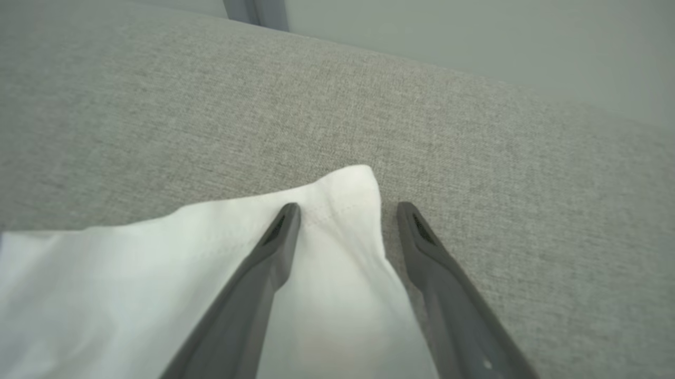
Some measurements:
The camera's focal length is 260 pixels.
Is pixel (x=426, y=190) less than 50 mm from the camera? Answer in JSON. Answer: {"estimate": false}
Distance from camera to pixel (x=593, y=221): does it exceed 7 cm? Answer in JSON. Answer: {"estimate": true}
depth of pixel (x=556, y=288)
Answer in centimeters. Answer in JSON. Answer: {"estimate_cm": 10.1}
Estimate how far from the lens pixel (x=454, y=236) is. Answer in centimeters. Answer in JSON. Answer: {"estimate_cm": 10.9}
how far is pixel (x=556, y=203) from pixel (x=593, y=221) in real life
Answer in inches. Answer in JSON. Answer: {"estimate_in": 0.7}
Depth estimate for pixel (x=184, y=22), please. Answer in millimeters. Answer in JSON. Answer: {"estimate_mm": 150}
